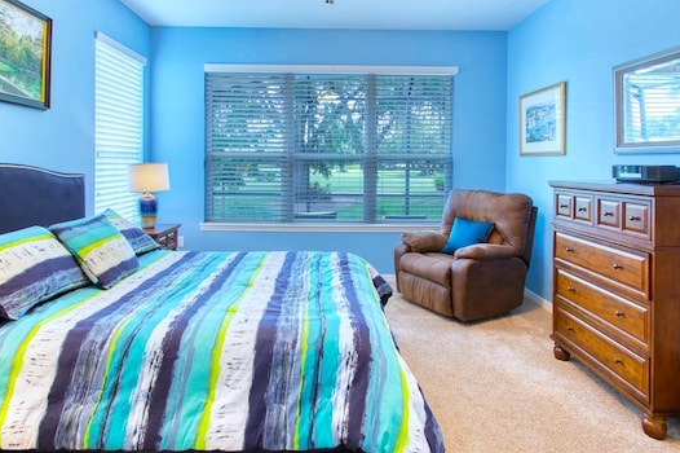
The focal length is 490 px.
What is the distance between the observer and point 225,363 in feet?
5.43

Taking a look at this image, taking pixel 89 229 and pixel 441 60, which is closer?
pixel 89 229

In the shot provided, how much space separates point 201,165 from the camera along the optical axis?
507cm

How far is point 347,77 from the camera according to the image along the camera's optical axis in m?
5.06

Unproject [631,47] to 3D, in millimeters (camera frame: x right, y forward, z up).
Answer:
(1896, 3253, 1165)

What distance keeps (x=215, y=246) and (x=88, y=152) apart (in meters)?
1.74

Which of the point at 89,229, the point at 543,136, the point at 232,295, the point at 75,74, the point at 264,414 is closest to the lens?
the point at 264,414

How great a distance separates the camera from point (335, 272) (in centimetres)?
264

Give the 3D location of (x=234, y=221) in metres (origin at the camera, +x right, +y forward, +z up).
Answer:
(-1.12, 5.15, 0.05)

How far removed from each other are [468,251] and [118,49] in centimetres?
340

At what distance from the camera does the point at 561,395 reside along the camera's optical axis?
2721 mm

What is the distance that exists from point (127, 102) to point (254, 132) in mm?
1233

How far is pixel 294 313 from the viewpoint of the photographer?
1.90m

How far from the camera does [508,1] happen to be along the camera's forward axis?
427cm

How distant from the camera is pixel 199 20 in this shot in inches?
186

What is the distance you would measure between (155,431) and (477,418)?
1574mm

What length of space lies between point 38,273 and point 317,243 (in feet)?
10.8

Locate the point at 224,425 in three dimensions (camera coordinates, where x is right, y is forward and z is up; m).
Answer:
(-0.38, 1.61, -0.66)

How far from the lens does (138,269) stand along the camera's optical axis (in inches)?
107

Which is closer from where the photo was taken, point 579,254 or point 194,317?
point 194,317

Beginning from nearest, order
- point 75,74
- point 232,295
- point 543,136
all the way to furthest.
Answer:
point 232,295, point 75,74, point 543,136

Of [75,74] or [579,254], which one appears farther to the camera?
[75,74]

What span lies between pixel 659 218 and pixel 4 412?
2.73 metres
